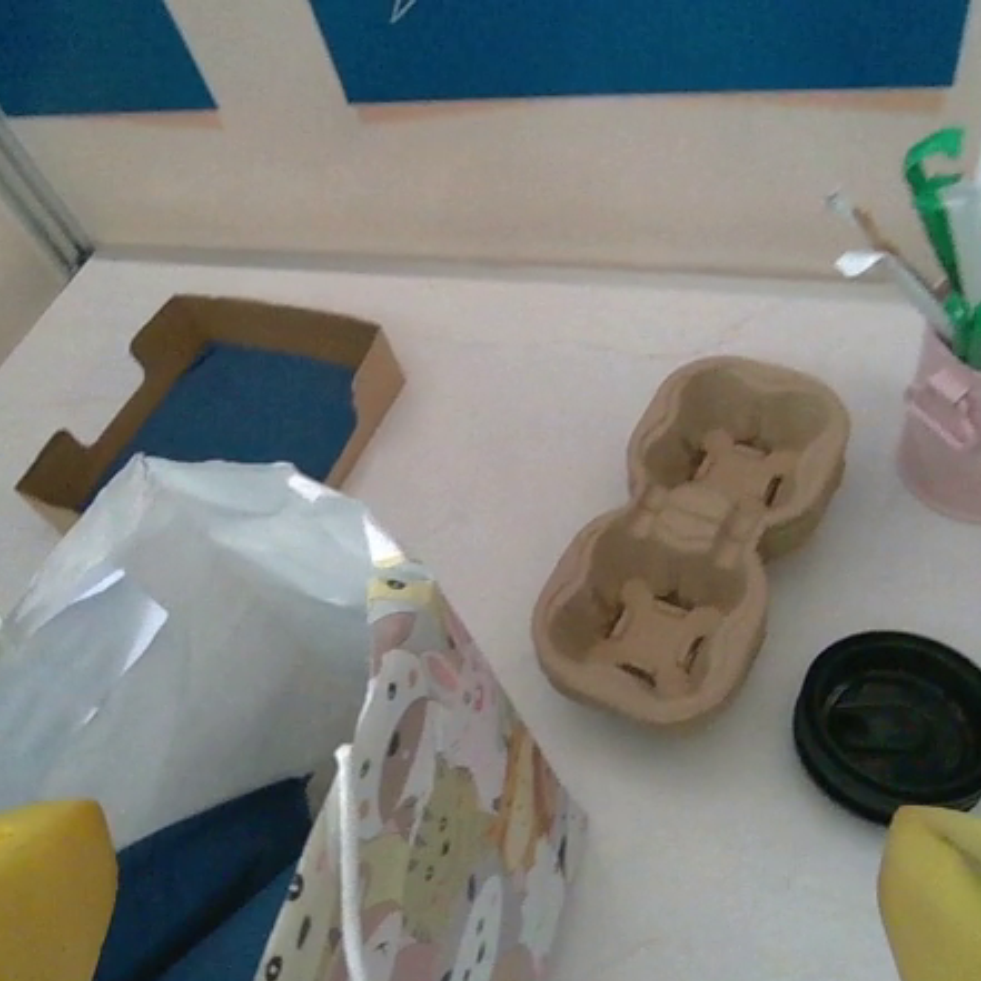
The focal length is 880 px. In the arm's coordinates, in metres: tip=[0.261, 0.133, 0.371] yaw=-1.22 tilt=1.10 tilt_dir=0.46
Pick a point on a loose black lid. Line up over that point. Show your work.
Loose black lid: at (902, 726)
Spot straight below the gripper: below the picture
Error right in the picture ≈ 0.123 m
Error up in the picture ≈ 0.139 m
Picture right, in the arm's axes = (cos(yaw), sin(yaw)) = (cos(-1.22), sin(-1.22)) = (0.344, -0.939)
Picture up, in the arm's axes = (-sin(yaw), cos(yaw)) = (0.939, 0.344)
Move = error right × picture right + error up × picture up = 0.123 × (0.344, -0.939) + 0.139 × (0.939, 0.344) = (0.173, -0.068) m
New position = tip + move = (0.261, 0.133) + (0.173, -0.068) = (0.434, 0.065) m
Distance to move = √(0.173² + (-0.068)²) = 0.186 m
Lined up already (within 0.02 m)? 0.186 ≥ 0.02, so no
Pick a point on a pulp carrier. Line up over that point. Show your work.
Pulp carrier: at (690, 546)
Spot straight below the gripper: below the picture
Error right in the picture ≈ 0.038 m
Error up in the picture ≈ 0.225 m
Picture right, in the arm's axes = (cos(yaw), sin(yaw)) = (cos(-1.22), sin(-1.22)) = (0.344, -0.939)
Picture up, in the arm's axes = (-sin(yaw), cos(yaw)) = (0.939, 0.344)
Move = error right × picture right + error up × picture up = 0.038 × (0.344, -0.939) + 0.225 × (0.939, 0.344) = (0.224, 0.042) m
New position = tip + move = (0.261, 0.133) + (0.224, 0.042) = (0.485, 0.175) m
Distance to move = √(0.224² + 0.042²) = 0.228 m
Lined up already (within 0.02 m)? 0.228 ≥ 0.02, so no
